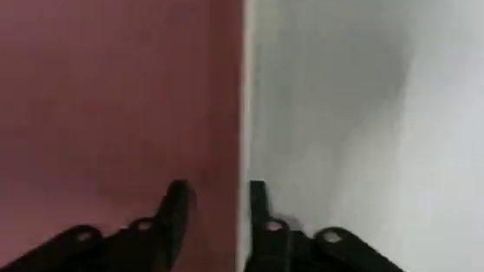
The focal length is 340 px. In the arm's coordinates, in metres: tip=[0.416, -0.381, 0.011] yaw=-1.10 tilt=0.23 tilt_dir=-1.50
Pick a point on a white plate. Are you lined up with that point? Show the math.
White plate: pixel (377, 134)
Spot straight below the gripper: (216, 186)
Gap right in the picture ≈ 0.086 m
Gap up in the picture ≈ 0.021 m
Picture right, in the arm's axes = (cos(yaw), sin(yaw)) = (cos(-1.10), sin(-1.10)) = (0.454, -0.891)
Picture up, in the arm's axes = (-sin(yaw), cos(yaw)) = (0.891, 0.454)
Move = gap right × picture right + gap up × picture up = 0.086 × (0.454, -0.891) + 0.021 × (0.891, 0.454) = (0.058, -0.067) m
Goal = tip + move = (0.416, -0.381) + (0.058, -0.067) = (0.474, -0.448) m
Distance to move = √(0.058² + (-0.067)²) = 0.089 m
Lined up (within 0.02 m)? 0.089 ≥ 0.02, so no
